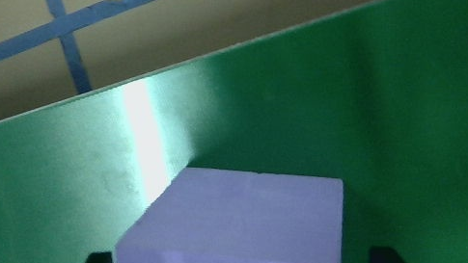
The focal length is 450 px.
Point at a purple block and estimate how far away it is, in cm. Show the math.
Position in the image: (234, 251)
Opposite edges: (116, 249), (340, 249)
Apparent size = 340 - 116 = 224 px
Real size ≈ 6.6 cm
Distance = focal length · real size / apparent size = 450 · 6.6 / 224 = 13.3 cm
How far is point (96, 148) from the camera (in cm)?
18.6
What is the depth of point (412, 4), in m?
0.143
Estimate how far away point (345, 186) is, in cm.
16.1
